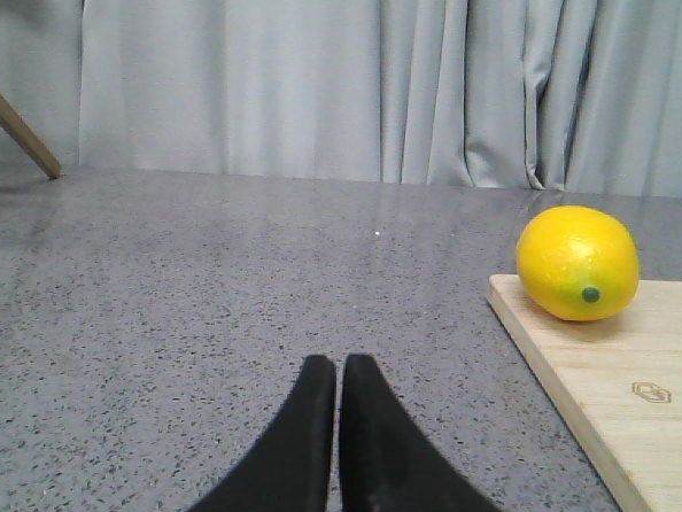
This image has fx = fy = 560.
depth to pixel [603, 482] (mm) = 245
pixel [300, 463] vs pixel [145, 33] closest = pixel [300, 463]
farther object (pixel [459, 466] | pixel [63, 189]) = pixel [63, 189]
